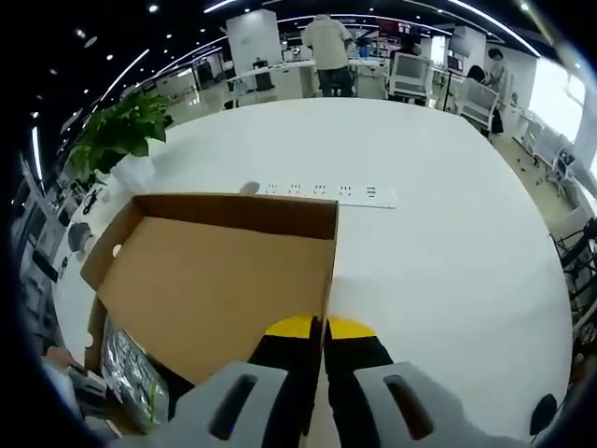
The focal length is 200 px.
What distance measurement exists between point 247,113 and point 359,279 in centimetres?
73.4

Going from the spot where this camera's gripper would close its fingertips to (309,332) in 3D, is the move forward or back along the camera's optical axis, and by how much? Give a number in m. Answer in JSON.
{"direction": "back", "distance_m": 0.038}

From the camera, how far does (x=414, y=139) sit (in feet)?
1.361

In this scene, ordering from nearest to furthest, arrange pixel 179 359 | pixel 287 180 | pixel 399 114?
pixel 179 359 < pixel 287 180 < pixel 399 114

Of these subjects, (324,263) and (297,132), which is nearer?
(324,263)

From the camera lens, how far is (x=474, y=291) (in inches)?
7.25

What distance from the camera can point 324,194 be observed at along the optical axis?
311mm

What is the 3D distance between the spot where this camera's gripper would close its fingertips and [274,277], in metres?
0.056

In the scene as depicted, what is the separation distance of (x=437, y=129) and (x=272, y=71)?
106.28 inches

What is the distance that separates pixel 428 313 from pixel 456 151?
16.95 inches

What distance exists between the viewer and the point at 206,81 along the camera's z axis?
367.1 cm

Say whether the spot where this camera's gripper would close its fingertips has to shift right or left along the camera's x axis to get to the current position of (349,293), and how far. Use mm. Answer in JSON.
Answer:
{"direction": "right", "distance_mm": 29}

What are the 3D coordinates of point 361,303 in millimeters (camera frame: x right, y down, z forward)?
(53, 83, 202)

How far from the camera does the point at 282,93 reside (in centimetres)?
236.2

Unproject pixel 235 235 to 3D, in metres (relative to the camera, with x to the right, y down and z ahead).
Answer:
(-0.078, 0.007, 0.185)

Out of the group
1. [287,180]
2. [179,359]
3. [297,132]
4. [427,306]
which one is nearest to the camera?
[179,359]

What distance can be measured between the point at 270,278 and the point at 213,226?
93mm

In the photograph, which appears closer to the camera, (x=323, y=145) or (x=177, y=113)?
(x=323, y=145)

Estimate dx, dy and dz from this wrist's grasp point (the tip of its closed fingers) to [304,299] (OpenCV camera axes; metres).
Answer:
(-0.019, 0.001, 0.021)

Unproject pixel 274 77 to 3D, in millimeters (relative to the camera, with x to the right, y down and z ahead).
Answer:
(-561, -2167, 2155)

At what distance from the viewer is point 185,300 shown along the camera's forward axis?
5.93 inches

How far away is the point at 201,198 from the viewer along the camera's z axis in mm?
174

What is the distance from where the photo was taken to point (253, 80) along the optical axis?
3370mm

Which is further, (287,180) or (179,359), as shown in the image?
(287,180)

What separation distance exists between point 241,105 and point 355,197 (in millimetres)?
4028

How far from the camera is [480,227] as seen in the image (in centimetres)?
24.2

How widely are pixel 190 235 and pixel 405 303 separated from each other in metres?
0.254
